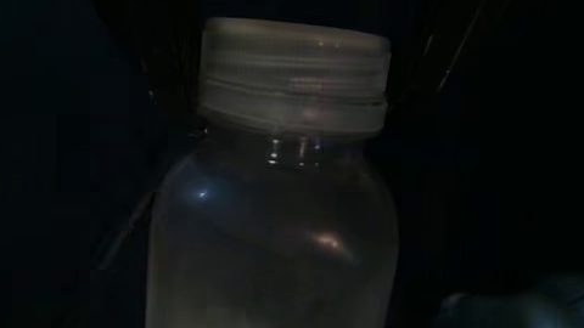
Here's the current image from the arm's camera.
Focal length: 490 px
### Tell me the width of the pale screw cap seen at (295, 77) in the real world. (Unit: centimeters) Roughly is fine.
About 2 centimeters, judging by the image.

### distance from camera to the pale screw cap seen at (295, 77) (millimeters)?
Its depth is about 82 millimeters.

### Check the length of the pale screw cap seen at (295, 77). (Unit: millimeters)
Maybe 33 millimeters.

